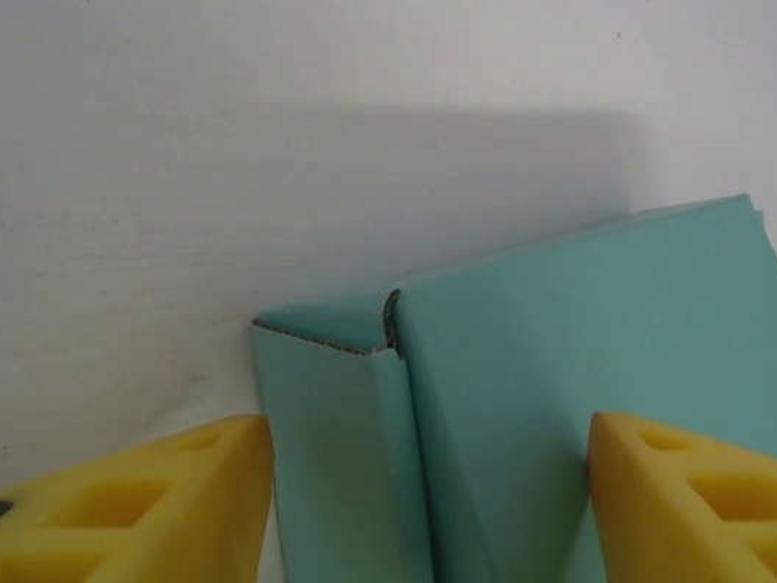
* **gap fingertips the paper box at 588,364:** 33 millimetres
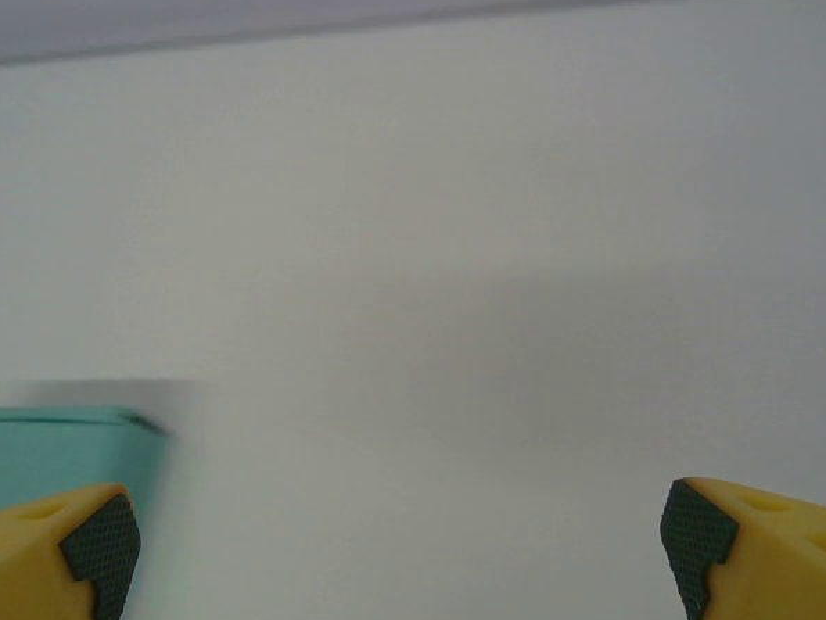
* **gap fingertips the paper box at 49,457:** 236 millimetres
